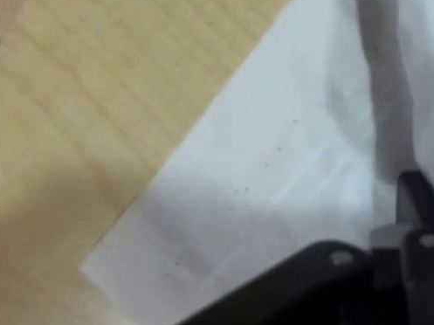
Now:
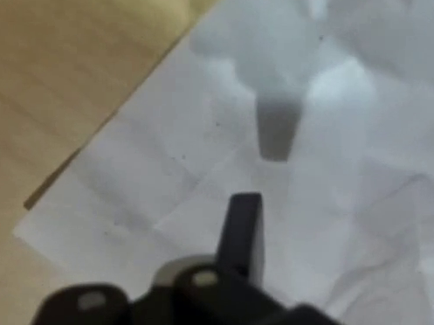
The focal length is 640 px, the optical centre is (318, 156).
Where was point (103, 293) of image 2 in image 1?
on the gripper
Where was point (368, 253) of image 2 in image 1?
out of view
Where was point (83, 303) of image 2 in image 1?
on the gripper
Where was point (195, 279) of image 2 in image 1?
on the gripper
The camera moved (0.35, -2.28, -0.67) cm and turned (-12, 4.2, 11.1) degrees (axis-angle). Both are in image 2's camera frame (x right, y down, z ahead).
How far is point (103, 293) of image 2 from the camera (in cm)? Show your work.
Same point in image 1: it moves with the camera, so can't triangulate
Estimated depth ≈ 11.0 cm
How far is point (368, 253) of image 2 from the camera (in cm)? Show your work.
Same point in image 1: out of view, so can't triangulate
Estimated depth ≈ 19.9 cm
